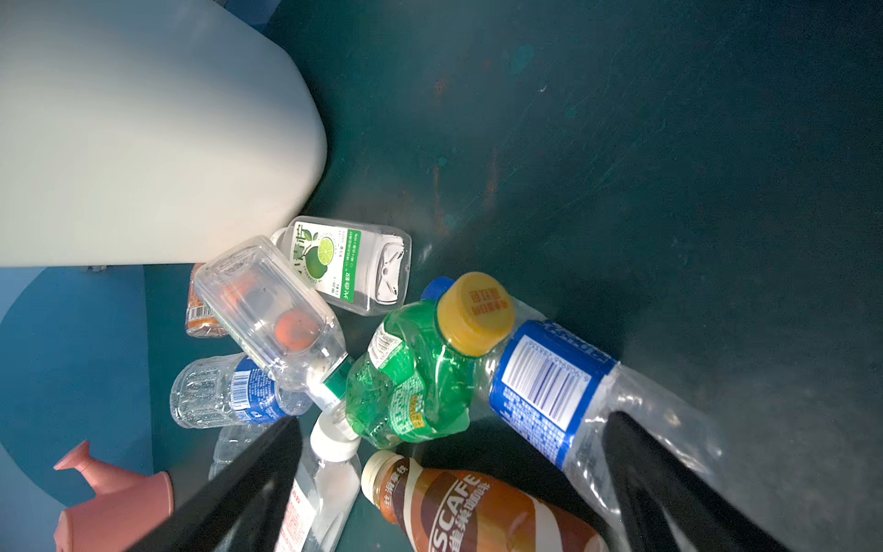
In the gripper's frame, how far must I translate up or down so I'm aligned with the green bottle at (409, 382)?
down 5.1 centimeters
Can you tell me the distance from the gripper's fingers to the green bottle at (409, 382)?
8.4 centimeters
